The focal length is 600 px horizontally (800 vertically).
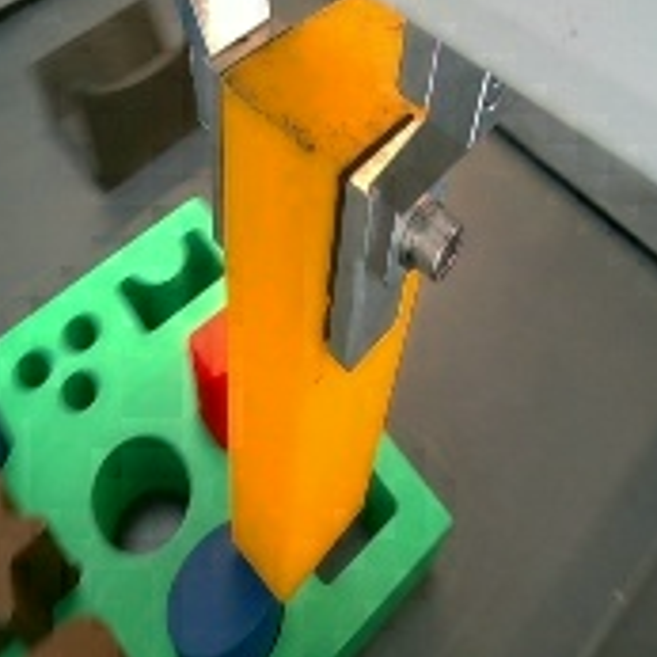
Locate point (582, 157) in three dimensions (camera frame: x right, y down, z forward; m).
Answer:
(0.197, -0.099, 0.496)

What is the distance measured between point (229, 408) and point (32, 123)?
0.425m

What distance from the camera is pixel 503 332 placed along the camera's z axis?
16.93 inches

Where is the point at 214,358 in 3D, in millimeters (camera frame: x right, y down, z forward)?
(-54, 11, 279)

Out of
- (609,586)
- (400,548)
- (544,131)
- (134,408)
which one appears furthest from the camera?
(544,131)

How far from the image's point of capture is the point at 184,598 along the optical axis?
0.743ft

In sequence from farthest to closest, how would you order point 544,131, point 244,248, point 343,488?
1. point 544,131
2. point 343,488
3. point 244,248

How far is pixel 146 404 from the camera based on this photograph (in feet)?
1.062

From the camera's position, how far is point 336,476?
0.643 ft

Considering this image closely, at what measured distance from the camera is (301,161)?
117 millimetres

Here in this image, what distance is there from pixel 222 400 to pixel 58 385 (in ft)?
0.357

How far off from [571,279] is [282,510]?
0.341 meters

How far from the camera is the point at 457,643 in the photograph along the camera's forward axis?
1.071 ft

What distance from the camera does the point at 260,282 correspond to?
143 millimetres

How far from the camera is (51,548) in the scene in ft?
0.801

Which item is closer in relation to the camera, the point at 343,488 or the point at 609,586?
the point at 343,488

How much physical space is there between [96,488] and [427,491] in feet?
0.574

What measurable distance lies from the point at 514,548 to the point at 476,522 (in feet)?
0.078

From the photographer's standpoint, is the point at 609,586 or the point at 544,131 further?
the point at 544,131

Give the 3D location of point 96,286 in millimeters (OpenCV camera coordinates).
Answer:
(-145, -20, 361)

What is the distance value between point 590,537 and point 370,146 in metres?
0.309

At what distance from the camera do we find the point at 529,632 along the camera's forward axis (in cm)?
33.3

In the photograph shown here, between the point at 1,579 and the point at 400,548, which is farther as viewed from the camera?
the point at 400,548
